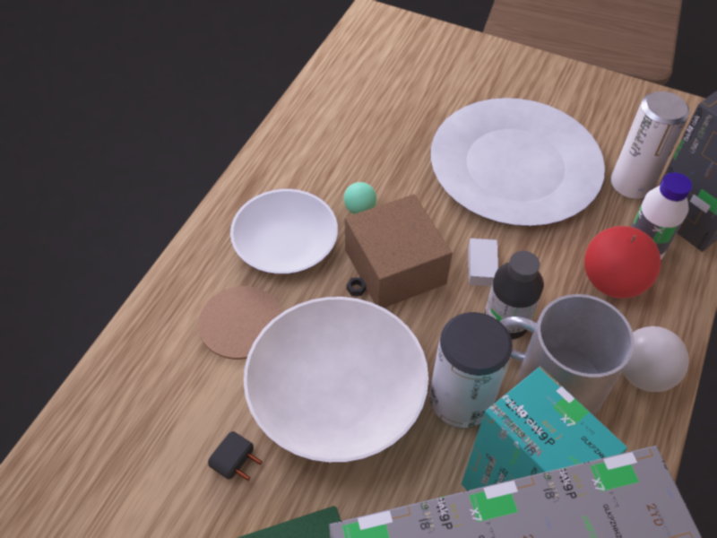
[request] Looking at this photo, what's the depth of the block at (482,261) (centimetres)? Round it. Just the number.
[reply] 89
[request] The ball at (359,197) — depth (centimetres)? Round it. Just the number.
[reply] 92
[request] Work out how far the box at (397,250) is from the camera's viewpoint. I need it in centimetres. Round it. Just the number.
[reply] 84
[request] depth of point (661,90)
I need it in centimetres. Round it. Just the number.
[reply] 108
[request] Let me know the depth of point (565,238). I need it in centimetres. Round it. Just the number.
[reply] 93
[request] From the camera, how far is point (462,131) (centimetres)? Round it. Just the number.
[reply] 102
[request] Please tell me the depth of point (529,471) as seen from the camera. I need it in centimetres. Round it. Just the number.
[reply] 62
